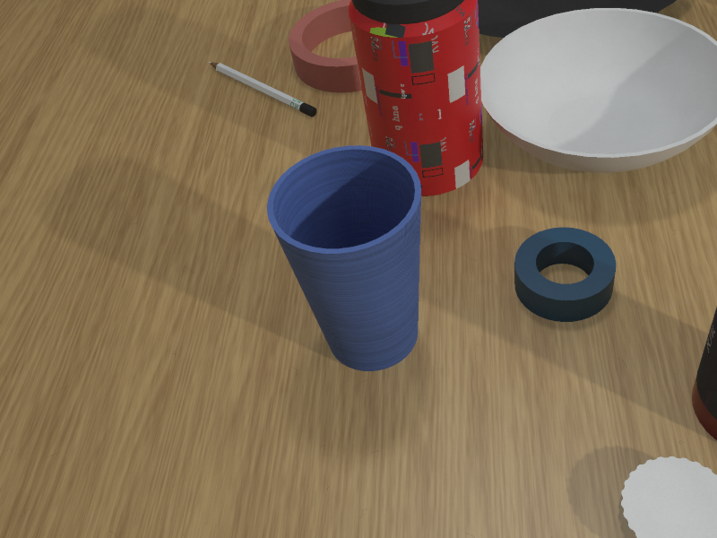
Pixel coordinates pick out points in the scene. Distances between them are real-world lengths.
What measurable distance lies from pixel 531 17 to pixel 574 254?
266mm

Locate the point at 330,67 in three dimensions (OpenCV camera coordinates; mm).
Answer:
(-21, -153, 609)

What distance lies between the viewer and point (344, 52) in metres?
0.66

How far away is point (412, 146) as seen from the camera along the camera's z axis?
496mm

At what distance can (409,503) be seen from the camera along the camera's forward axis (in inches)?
15.41

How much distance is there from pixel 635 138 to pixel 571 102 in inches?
2.27

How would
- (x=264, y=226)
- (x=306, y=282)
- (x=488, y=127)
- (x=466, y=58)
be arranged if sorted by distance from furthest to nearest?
1. (x=488, y=127)
2. (x=264, y=226)
3. (x=466, y=58)
4. (x=306, y=282)

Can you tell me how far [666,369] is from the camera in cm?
42.0

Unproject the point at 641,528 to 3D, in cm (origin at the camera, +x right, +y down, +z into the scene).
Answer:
(12.4, 11.4, 35.3)

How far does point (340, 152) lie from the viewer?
40.7 cm

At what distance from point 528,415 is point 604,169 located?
16.6 cm

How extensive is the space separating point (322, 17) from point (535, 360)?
0.37 m

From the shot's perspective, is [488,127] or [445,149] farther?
[488,127]

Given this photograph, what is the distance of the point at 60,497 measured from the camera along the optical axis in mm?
422

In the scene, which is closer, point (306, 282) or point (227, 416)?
point (306, 282)

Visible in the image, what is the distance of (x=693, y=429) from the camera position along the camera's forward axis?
396mm

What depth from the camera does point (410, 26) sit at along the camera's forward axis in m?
0.44
